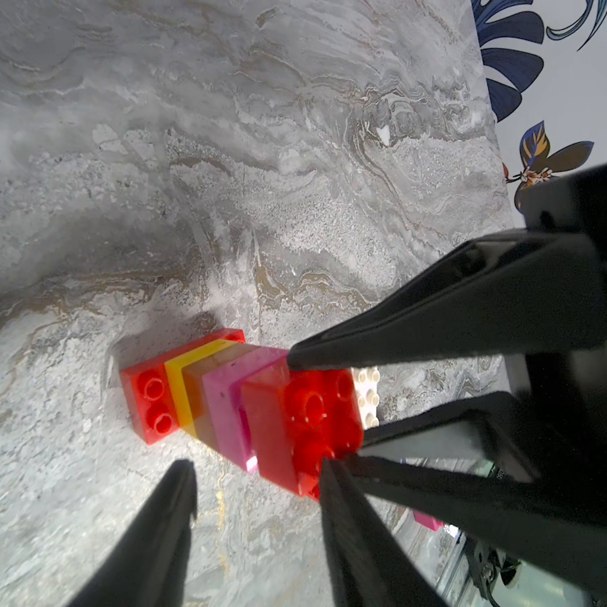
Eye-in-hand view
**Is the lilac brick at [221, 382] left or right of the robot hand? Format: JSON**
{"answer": "left"}

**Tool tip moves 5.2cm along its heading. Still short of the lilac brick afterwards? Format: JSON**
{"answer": false}

